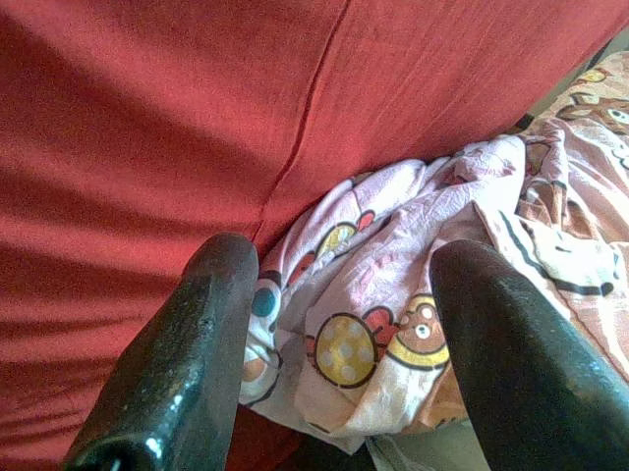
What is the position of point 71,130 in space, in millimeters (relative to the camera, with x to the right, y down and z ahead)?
(-94, -40, 153)

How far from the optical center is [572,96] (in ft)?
2.992

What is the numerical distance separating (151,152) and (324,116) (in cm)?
12.3

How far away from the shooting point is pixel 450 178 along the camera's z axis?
1.779ft

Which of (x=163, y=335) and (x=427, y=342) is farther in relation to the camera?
(x=427, y=342)

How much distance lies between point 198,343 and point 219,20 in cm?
14.0

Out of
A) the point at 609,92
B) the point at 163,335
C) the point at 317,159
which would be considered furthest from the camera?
the point at 609,92

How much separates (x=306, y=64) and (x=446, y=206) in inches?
12.27

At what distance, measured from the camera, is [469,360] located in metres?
0.083

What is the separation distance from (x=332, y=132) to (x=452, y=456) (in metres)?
0.333

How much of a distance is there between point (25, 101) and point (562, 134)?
2.731 feet

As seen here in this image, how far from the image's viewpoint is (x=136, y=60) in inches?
5.82

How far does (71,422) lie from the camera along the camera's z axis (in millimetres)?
355

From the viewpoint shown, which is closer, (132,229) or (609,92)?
(132,229)

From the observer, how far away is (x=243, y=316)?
88 mm

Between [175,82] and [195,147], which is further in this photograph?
[195,147]

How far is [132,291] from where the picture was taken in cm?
27.5

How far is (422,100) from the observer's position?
0.386m

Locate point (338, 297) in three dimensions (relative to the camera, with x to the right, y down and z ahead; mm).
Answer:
(24, 66, 412)

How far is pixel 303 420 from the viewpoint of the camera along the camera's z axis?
1.333 ft

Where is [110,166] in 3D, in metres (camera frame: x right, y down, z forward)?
(-0.092, -0.030, 0.179)

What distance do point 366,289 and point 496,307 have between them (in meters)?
0.340

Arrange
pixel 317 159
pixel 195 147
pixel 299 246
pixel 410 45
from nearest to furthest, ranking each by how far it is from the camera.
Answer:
pixel 195 147 → pixel 410 45 → pixel 317 159 → pixel 299 246
